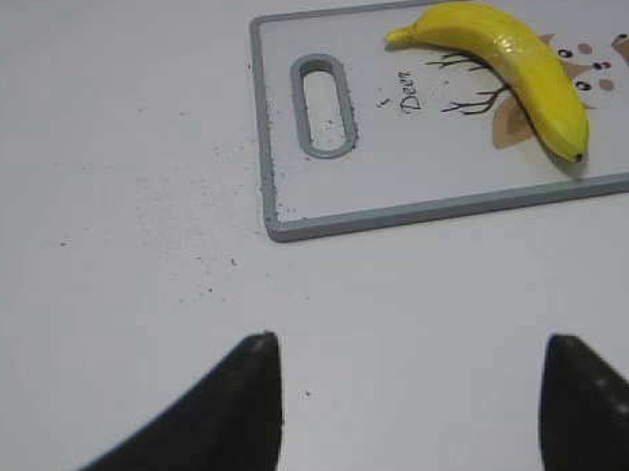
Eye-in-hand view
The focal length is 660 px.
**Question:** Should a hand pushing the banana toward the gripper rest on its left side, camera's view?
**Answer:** no

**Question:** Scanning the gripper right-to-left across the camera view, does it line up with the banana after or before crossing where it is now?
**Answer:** before

